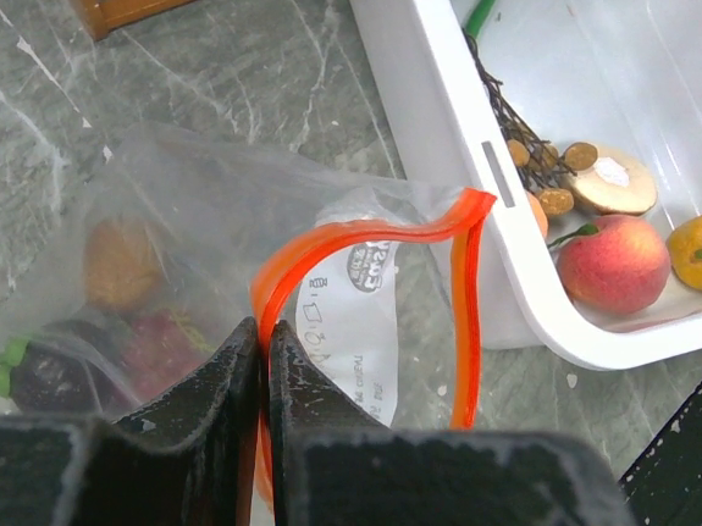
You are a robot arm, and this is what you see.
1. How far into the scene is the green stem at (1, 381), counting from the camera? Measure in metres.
Somewhere near 0.310 metres.
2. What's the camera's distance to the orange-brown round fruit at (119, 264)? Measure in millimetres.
It's 353 millimetres away.
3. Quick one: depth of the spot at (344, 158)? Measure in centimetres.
The spot at (344, 158) sits about 42.6 centimetres away.
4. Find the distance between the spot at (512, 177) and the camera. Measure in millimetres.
Estimated at 282 millimetres.
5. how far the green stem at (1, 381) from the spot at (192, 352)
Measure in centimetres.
Roughly 12.2 centimetres in a straight line.
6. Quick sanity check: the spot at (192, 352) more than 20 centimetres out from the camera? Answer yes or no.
yes
